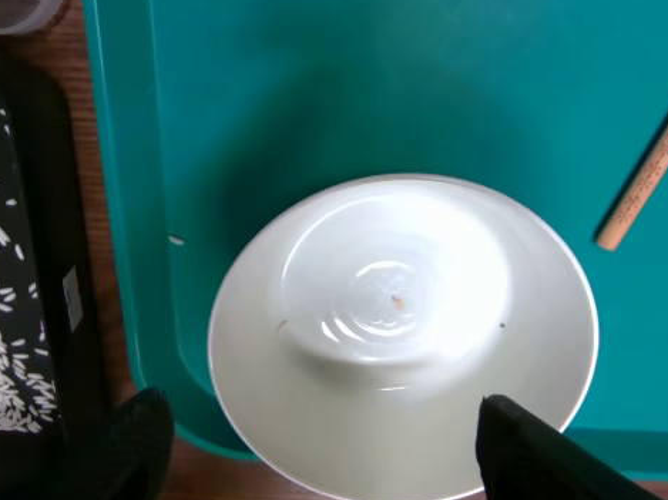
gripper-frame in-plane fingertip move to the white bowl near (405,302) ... 1 in to the right, 1 in down
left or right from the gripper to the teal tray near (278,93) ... left
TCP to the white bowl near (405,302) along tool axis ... 3 in
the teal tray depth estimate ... 6 in
